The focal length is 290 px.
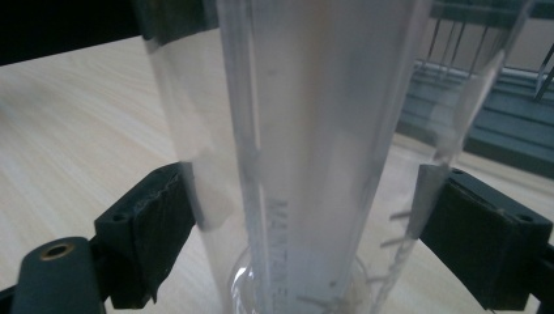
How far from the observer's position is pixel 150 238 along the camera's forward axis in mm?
68

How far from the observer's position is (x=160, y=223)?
7.2cm

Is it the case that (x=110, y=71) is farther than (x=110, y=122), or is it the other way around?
(x=110, y=71)

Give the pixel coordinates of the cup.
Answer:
(314, 131)

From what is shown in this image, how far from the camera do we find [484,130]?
8.34 inches

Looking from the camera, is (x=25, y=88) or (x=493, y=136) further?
(x=25, y=88)

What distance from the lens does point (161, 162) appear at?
8.35 inches

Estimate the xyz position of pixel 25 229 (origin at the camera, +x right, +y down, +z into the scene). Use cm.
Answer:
(-14.5, 4.2, 16.3)

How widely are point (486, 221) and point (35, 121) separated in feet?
1.132

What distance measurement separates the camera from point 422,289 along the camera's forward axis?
0.133m

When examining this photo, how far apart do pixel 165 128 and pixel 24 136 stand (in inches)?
4.72

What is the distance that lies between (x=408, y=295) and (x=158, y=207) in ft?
0.384

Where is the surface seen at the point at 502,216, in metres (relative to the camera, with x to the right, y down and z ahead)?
(0.051, 0.013, 0.063)

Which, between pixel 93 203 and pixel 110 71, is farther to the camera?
pixel 110 71

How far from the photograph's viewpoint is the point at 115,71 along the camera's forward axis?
0.372 m

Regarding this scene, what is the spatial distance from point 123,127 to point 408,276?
0.248 m

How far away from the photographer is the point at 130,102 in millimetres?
295

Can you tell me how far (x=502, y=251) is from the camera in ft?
0.207
